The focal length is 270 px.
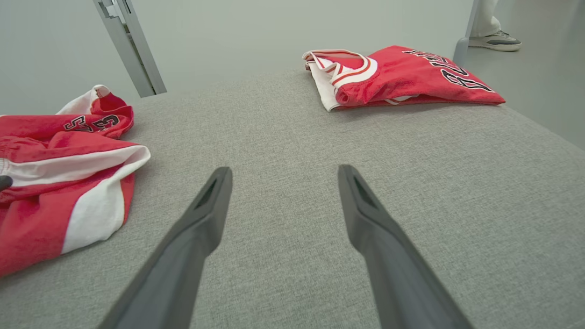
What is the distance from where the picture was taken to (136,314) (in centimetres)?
5.4

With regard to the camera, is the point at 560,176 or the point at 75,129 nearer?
the point at 560,176

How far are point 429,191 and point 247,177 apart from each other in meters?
0.16

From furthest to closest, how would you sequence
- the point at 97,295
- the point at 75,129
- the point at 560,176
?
the point at 75,129 → the point at 560,176 → the point at 97,295

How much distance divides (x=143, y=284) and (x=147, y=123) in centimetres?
33.2

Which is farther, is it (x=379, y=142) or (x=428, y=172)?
(x=379, y=142)

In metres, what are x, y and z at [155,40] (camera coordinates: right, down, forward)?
(-0.354, -0.323, 0.647)

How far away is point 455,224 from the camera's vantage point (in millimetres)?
208

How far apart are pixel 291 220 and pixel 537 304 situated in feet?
0.54

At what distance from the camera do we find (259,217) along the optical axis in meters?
0.22

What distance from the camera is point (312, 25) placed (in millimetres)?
735

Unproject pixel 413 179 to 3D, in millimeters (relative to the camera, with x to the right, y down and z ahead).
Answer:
(105, 13, 239)

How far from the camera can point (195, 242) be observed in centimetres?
7.4

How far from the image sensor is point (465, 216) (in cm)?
21.3

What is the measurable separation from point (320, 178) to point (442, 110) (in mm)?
184

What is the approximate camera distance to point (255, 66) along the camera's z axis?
0.76m

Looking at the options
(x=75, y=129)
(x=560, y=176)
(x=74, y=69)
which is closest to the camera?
(x=560, y=176)

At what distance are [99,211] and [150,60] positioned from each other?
612 millimetres

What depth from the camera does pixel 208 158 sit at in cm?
27.1

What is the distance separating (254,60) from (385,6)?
1.343ft

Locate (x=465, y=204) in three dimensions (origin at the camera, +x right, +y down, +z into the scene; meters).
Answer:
(0.138, 0.032, 0.220)

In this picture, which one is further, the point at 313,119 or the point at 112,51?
the point at 112,51

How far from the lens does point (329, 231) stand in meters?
0.21
